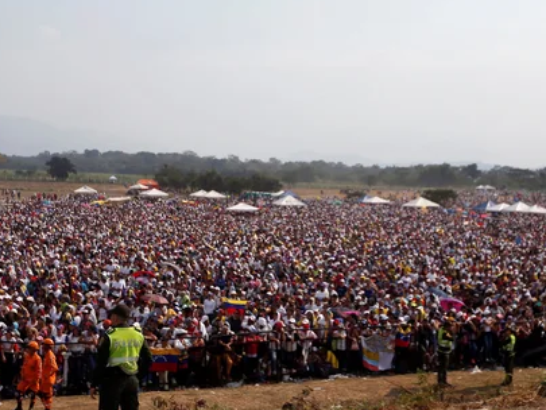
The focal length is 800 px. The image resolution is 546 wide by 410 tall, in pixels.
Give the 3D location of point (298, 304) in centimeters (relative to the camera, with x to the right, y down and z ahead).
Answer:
(63, 241, 1943)

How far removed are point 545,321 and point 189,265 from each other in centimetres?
1160

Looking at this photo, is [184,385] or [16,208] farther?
[16,208]

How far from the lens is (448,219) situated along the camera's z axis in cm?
4764

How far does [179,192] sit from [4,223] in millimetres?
43018

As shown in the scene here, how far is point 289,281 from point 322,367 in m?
8.24

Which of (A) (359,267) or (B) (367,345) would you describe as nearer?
(B) (367,345)

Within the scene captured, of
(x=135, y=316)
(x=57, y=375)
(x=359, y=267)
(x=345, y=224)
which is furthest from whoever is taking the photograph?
(x=345, y=224)

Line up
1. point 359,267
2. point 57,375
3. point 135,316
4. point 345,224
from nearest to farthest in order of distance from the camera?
point 57,375, point 135,316, point 359,267, point 345,224

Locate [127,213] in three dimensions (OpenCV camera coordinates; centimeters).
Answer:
(-782, 48, 4383)

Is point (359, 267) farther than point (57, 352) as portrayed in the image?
Yes

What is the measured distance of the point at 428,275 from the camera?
24.4m

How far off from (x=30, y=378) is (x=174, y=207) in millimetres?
37539

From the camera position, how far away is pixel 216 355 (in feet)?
48.9

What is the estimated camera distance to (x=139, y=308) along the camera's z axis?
60.9 ft

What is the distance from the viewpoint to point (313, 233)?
3681cm

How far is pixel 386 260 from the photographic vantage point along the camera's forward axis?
28.4 meters

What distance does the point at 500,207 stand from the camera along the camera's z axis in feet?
137

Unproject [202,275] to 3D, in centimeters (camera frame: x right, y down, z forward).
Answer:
(-198, 202, 2301)

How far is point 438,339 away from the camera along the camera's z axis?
1441 centimetres

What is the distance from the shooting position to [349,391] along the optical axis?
45.9 feet

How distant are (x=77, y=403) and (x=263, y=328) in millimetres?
4260

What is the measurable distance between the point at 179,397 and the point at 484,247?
74.1 ft
